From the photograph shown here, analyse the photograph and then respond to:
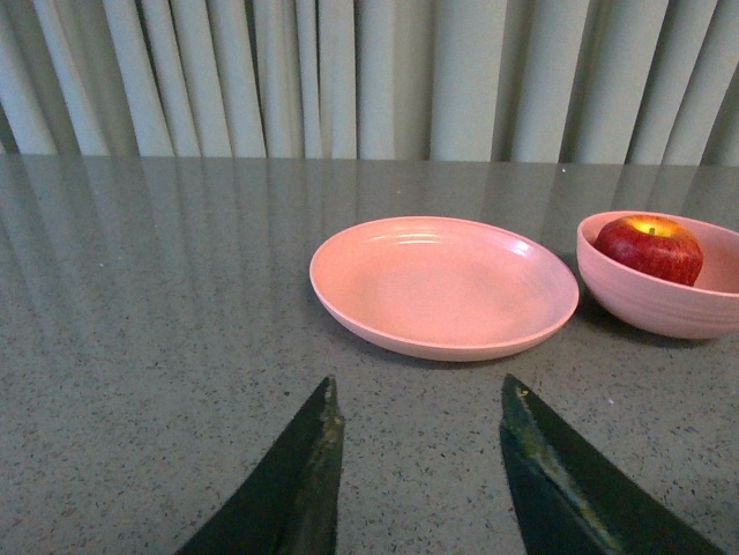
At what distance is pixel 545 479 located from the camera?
75mm

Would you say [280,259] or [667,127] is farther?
[667,127]

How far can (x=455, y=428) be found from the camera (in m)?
0.24

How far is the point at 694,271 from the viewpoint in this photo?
31.0 cm

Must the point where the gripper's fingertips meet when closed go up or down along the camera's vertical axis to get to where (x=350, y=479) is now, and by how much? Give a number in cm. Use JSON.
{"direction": "down", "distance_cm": 7.0}

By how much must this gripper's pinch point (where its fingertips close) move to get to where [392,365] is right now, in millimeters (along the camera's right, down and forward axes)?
(5, 30, 187)

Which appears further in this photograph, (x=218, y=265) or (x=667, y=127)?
(x=667, y=127)

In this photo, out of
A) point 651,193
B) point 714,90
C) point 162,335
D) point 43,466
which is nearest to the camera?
point 43,466

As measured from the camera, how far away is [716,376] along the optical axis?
0.942 feet

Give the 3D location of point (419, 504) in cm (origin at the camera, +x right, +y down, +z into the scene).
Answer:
(2.3, 9.8, 20.5)

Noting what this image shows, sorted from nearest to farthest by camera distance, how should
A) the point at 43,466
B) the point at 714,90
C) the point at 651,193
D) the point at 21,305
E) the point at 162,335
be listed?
the point at 43,466, the point at 162,335, the point at 21,305, the point at 651,193, the point at 714,90

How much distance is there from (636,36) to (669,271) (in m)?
0.48

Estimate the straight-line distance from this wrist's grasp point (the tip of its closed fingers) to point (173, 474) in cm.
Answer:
16.9

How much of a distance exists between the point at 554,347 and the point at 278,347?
0.18 meters

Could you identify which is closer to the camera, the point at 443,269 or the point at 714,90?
the point at 443,269

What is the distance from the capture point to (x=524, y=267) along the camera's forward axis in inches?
14.91

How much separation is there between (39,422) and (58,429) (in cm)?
1.4

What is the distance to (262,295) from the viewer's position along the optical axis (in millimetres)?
363

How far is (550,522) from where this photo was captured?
2.91 inches

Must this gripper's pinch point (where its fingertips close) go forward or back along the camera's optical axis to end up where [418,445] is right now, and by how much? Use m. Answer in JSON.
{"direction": "forward", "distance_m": 0.132}

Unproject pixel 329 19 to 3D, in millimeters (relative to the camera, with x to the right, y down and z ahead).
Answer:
(-53, -353, 611)

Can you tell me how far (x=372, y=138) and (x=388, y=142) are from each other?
0.03 meters

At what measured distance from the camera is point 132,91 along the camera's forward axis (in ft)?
2.18

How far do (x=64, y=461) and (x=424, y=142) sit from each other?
654 mm

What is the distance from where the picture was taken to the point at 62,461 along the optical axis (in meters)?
0.22

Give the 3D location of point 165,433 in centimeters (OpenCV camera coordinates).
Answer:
(-10.6, 7.7, 23.9)

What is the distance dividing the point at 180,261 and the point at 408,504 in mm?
304
